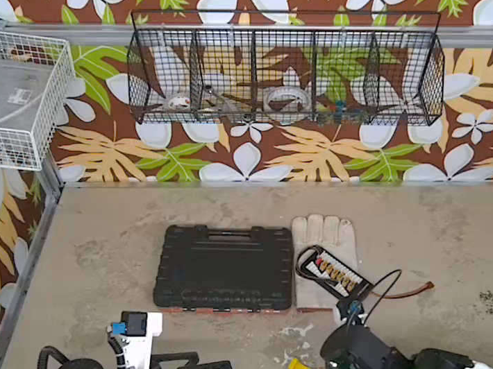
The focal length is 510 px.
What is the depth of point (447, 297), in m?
1.04
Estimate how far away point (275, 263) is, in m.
1.03
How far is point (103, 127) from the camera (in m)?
1.13
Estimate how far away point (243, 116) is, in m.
0.96
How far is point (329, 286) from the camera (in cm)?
101.5
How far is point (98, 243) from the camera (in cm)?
111.8
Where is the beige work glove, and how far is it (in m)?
(337, 234), 1.114 m
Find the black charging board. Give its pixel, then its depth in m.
(353, 288), 1.013 m
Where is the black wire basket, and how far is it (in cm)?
(196, 66), 98.0 cm
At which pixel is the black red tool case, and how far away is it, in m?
(198, 269), 1.012 m
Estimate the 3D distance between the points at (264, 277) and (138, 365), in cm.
41.3
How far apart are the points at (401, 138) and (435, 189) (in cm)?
15.8
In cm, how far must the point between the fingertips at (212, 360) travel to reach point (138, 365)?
11.1
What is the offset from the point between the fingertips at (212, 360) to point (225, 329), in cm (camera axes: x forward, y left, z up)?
26.7, 0.7, -0.6
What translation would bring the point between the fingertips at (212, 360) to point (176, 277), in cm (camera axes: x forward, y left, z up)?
28.5, 10.5, 9.4
